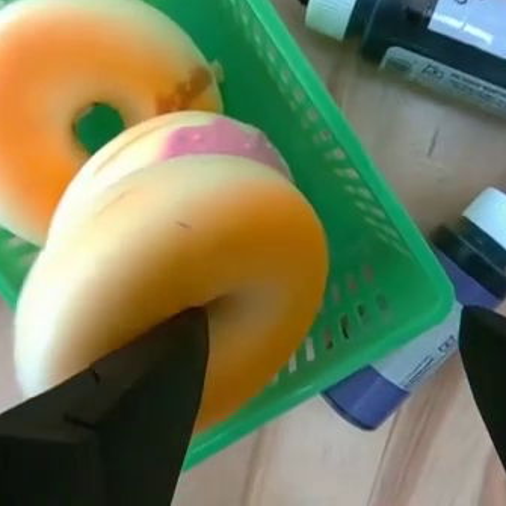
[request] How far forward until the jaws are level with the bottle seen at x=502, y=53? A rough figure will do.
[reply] Estimated 57 millimeters.
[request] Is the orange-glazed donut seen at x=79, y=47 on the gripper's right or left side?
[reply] It's left for the orange-glazed donut seen at x=79, y=47.
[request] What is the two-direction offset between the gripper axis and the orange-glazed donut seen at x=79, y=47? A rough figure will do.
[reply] The alignment correction needed for the orange-glazed donut seen at x=79, y=47 in the gripper's own frame is 65 millimeters to the left and 59 millimeters up.
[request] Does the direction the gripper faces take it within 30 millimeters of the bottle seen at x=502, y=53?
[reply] No.
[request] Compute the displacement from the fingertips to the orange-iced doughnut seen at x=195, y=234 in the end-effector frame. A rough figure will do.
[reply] To get to the orange-iced doughnut seen at x=195, y=234: 29 millimeters to the left, 24 millimeters up and 8 millimeters back.
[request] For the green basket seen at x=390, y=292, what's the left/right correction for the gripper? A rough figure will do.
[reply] 19 millimeters to the right or so.
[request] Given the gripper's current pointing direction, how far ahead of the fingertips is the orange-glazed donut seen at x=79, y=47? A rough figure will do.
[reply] 37 millimeters more.
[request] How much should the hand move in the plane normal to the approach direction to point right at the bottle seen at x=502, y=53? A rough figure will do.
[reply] To center the bottle seen at x=502, y=53 on the tool axis, the gripper moves 51 millimeters to the right and 58 millimeters up.
